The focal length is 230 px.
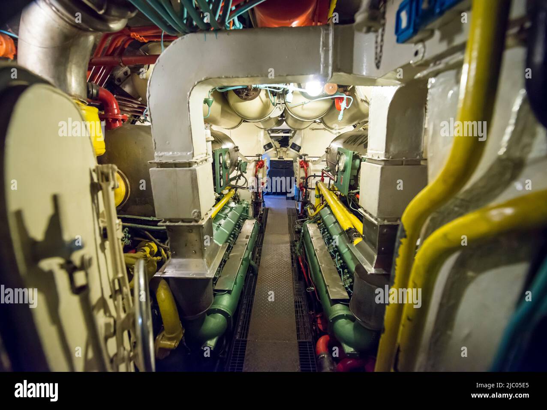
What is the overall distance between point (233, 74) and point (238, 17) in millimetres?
2051

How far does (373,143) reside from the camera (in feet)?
8.04

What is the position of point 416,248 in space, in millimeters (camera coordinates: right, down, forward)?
(632, 194, 1017)

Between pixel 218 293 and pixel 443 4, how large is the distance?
3626 mm

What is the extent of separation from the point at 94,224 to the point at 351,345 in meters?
3.00

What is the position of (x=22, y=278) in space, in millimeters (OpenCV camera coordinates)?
(-849, 249, 768)

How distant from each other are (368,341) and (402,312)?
213cm

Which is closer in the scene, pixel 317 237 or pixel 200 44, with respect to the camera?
pixel 200 44

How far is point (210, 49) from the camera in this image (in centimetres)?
206

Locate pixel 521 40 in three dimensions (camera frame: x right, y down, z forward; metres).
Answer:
(0.72, -0.47, 0.67)

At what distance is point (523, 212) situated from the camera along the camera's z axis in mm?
617

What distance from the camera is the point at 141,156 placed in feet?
11.8

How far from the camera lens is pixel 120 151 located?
11.6 feet

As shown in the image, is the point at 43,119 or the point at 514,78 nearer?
the point at 514,78

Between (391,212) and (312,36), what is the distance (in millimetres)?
1794

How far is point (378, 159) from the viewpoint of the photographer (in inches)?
92.2

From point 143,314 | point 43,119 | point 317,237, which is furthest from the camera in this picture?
point 317,237

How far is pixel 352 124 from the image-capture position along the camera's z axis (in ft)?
24.2

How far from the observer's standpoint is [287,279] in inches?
197

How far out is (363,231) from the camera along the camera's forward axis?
2.84 m

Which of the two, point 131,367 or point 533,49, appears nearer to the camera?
point 533,49

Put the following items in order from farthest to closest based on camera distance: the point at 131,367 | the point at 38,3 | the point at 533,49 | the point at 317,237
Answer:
the point at 317,237 > the point at 38,3 > the point at 131,367 > the point at 533,49

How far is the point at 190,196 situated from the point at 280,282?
10.5ft
